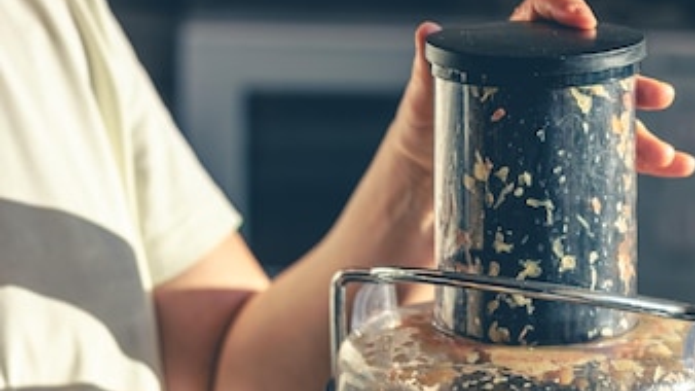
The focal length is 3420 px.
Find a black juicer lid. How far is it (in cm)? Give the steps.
Pixel: (533, 52)
Edge pixels: (426, 54), (644, 52)
Size in the image = sqrt((644 - 426)^2 + (54 - 52)^2) = 218 px
Physical size ≈ 9.4 cm
Depth = focal length * physical size / size in the image = 3420 * 9.4 / 218 = 147.5 cm
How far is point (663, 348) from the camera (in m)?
1.505
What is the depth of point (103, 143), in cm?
177.2
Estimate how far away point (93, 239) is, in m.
1.743
